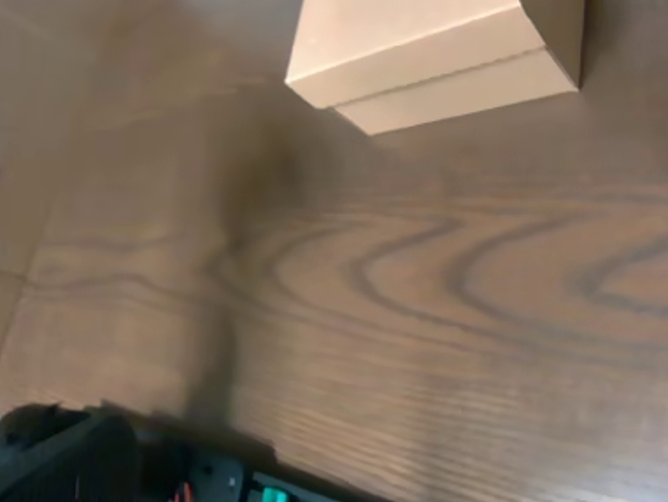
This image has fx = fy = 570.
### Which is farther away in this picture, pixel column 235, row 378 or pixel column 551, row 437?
pixel column 235, row 378

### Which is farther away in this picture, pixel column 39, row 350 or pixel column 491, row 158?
pixel column 39, row 350

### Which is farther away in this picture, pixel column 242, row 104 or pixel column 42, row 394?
pixel column 42, row 394

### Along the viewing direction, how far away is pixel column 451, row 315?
397 mm

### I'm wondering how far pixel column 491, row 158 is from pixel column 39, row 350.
715 mm

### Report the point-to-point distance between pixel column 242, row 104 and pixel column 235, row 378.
320 mm

